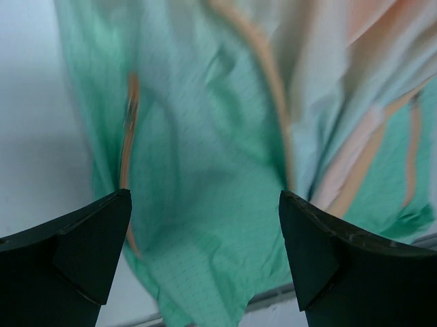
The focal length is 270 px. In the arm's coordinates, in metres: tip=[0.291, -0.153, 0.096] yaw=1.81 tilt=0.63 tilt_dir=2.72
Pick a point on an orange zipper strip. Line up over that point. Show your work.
Orange zipper strip: pixel (273, 77)
Spot straight below the gripper: (169, 154)
Error right in the picture ≈ 0.089 m
Error up in the picture ≈ 0.054 m
Picture right, in the arm's axes = (cos(yaw), sin(yaw)) = (cos(1.81), sin(1.81)) = (-0.237, 0.972)
Picture up, in the arm's axes = (-sin(yaw), cos(yaw)) = (-0.972, -0.237)
Move = error right * picture right + error up * picture up = 0.089 * (-0.237, 0.972) + 0.054 * (-0.972, -0.237) = (-0.074, 0.074) m
Goal = tip + move = (0.291, -0.153) + (-0.074, 0.074) = (0.217, -0.079) m
Length of the move = sqrt((-0.074)^2 + 0.074^2) = 0.105 m
Lined up before moving (within 0.02 m)? 0.105 >= 0.02, so no
